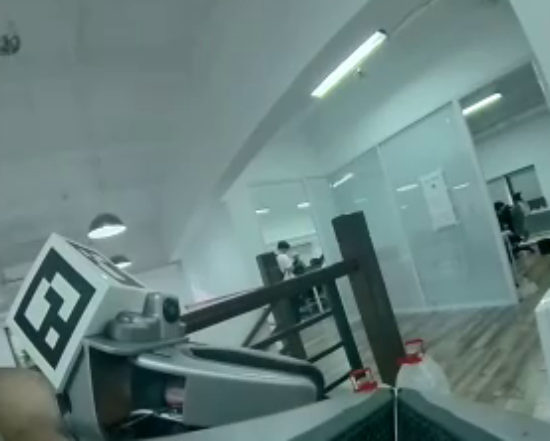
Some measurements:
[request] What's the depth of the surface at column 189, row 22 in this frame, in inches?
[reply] Somewhere near 110.5 in.
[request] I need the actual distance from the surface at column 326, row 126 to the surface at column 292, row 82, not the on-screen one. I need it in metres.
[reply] ~2.580 m
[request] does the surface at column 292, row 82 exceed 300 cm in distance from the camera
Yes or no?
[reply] no
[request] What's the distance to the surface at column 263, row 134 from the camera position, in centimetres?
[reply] Maybe 243.4 cm.
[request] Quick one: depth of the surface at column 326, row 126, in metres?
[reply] Looks like 4.253 m.
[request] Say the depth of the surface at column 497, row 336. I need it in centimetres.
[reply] Maybe 183.8 cm.
